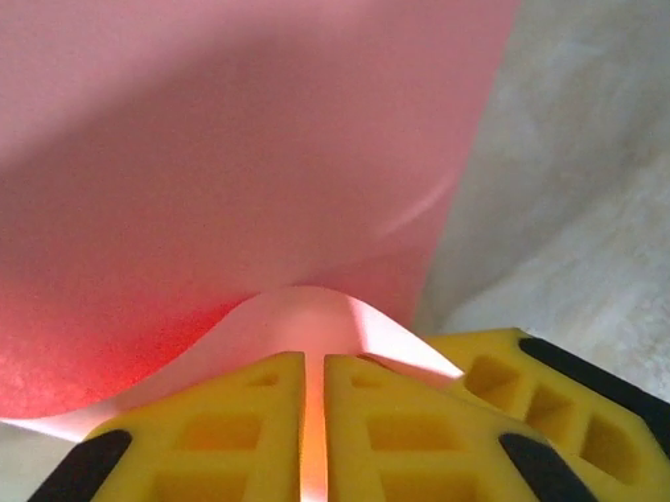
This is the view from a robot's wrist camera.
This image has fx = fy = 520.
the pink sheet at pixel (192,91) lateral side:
left
